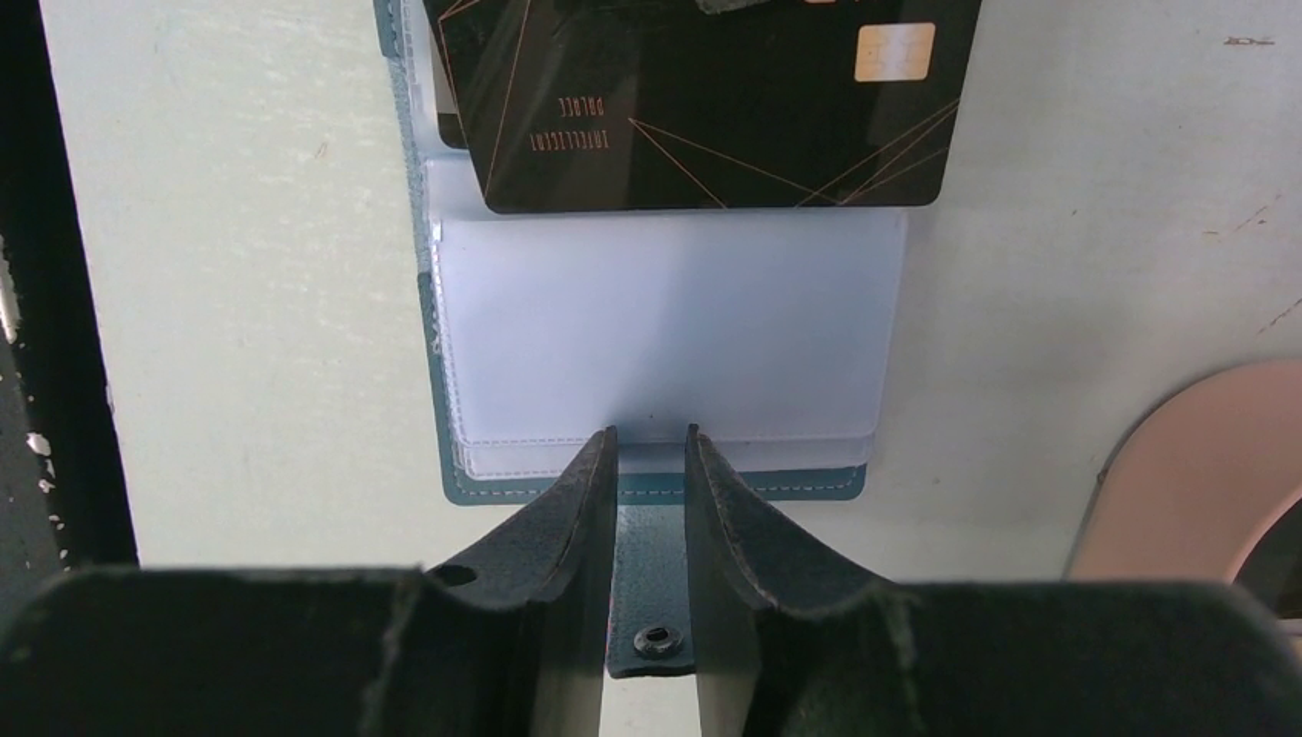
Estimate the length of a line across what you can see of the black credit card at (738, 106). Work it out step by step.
Real size ≈ 8.9 cm
Edge pixels: (456, 106), (957, 106)
Apparent size = 957 − 456 = 501 px
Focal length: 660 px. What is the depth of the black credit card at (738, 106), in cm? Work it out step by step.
Distance from the camera = focal length × real size ÷ apparent size = 660 × 8.9 ÷ 501 = 11.7 cm
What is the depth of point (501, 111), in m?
0.116
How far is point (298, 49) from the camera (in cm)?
12.6
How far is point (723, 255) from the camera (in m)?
0.136
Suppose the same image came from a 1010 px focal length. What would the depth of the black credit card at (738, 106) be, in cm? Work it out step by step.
Distance from the camera = focal length × real size ÷ apparent size = 1010 × 8.9 ÷ 501 = 17.9 cm
